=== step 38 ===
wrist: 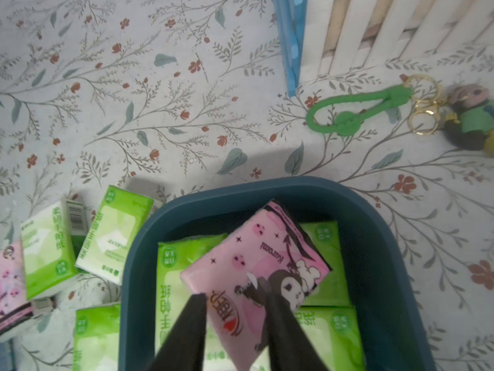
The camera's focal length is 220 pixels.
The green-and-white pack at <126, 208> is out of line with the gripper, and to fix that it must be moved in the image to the right.
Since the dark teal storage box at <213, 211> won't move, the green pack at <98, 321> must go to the right in the image to meet it.
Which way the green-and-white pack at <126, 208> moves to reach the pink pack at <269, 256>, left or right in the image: right.
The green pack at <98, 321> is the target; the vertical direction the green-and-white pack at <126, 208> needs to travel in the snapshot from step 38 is down.
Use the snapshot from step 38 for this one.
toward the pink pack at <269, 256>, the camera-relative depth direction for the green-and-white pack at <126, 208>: closer
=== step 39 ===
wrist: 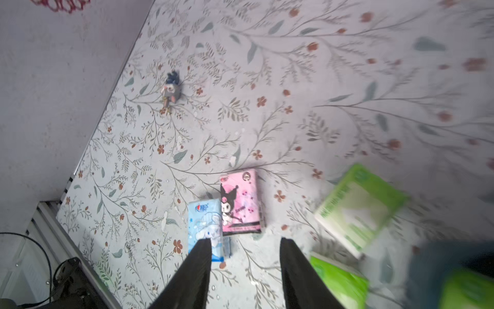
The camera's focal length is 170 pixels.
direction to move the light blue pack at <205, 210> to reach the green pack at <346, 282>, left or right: right
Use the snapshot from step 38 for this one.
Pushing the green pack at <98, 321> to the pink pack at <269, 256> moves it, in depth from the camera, closer
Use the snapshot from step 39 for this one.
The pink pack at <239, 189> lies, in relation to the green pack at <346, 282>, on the left side of it in the image.
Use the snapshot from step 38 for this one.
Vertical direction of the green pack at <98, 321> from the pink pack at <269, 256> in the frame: down
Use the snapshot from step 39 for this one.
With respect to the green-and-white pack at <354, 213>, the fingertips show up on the left side of the frame.
